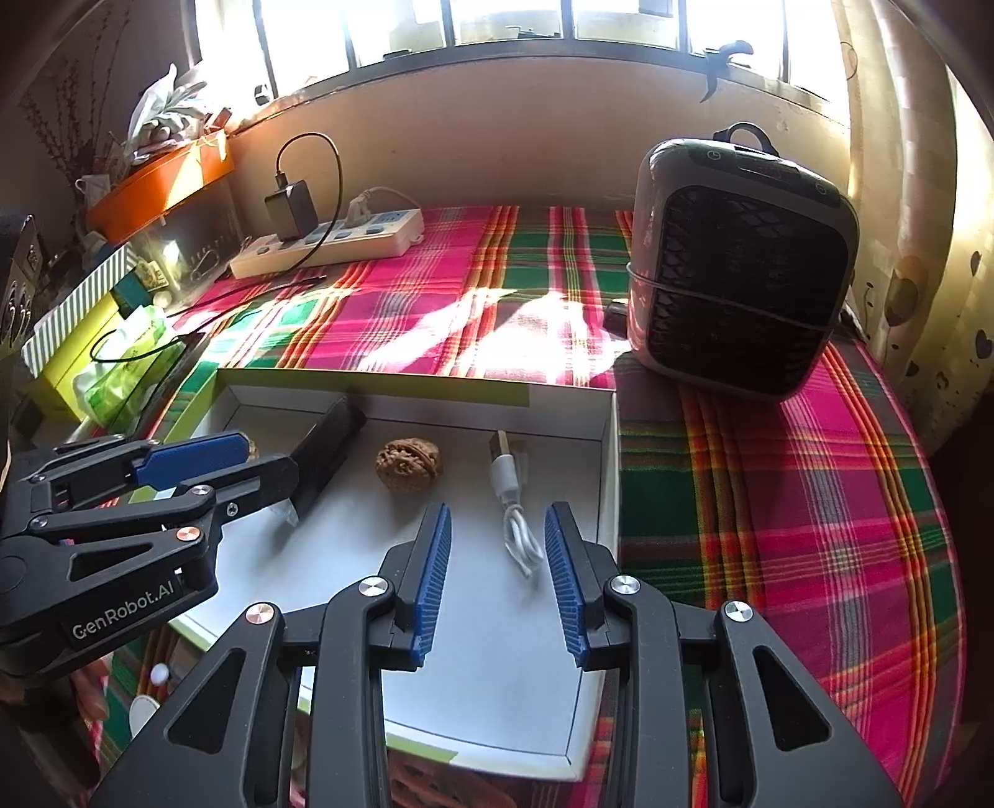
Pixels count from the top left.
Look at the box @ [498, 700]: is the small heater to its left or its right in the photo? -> right
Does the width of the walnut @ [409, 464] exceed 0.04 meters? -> No.
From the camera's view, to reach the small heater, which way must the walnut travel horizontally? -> right
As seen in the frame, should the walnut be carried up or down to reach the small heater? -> up
